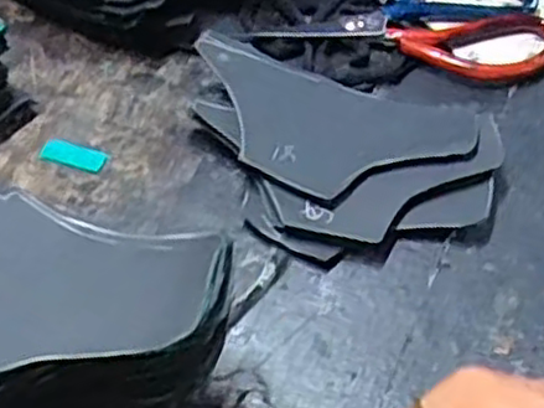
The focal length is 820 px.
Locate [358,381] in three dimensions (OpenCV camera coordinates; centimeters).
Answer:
(3.6, 7.1, 33.9)

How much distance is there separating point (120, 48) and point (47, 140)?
7.9 centimetres

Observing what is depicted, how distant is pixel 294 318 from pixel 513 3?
0.278 meters

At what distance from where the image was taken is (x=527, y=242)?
384 mm

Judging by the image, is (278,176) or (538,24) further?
(538,24)

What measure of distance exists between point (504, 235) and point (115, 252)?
0.625 ft

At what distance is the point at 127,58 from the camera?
1.561 ft

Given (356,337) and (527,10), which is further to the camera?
(527,10)

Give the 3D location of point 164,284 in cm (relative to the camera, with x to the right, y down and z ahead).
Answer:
(-3.3, 2.5, 27.3)

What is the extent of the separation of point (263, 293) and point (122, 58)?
0.598 ft

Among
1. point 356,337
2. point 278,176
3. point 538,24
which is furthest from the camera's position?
point 538,24

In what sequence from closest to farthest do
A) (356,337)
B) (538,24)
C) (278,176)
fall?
(356,337) → (278,176) → (538,24)

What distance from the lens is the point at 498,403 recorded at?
0.241 metres

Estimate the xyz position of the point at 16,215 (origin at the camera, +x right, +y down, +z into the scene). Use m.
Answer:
(-0.087, 0.003, 0.299)

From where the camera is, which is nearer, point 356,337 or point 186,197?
point 356,337

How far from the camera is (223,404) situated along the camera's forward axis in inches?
13.23

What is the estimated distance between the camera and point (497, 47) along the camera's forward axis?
0.478m

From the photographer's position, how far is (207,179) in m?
0.417

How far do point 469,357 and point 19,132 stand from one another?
253mm

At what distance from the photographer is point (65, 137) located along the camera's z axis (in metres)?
0.436

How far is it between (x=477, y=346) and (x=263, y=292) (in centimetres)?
9.5

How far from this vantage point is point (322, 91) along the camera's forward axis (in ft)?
1.429

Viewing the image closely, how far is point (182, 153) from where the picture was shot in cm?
42.9
